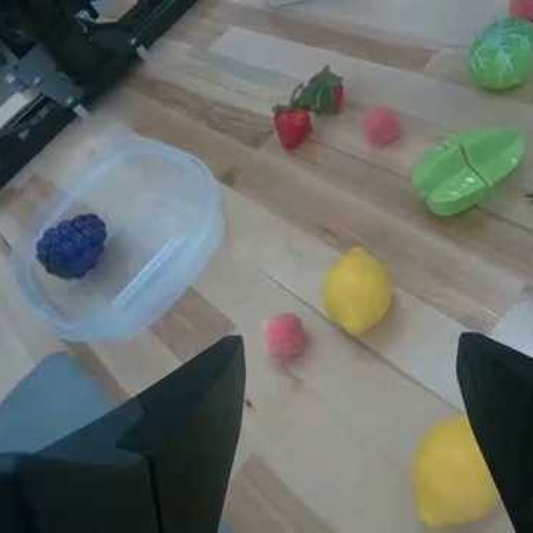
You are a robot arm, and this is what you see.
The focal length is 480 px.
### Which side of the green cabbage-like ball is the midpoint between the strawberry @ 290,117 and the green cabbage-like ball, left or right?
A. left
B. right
A

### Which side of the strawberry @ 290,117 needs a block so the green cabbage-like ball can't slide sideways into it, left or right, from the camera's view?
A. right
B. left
A

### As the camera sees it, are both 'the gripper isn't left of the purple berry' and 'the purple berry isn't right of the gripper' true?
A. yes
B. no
A

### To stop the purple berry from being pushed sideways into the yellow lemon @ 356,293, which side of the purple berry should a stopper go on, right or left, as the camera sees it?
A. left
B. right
B

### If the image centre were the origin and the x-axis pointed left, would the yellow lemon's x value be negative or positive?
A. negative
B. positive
A

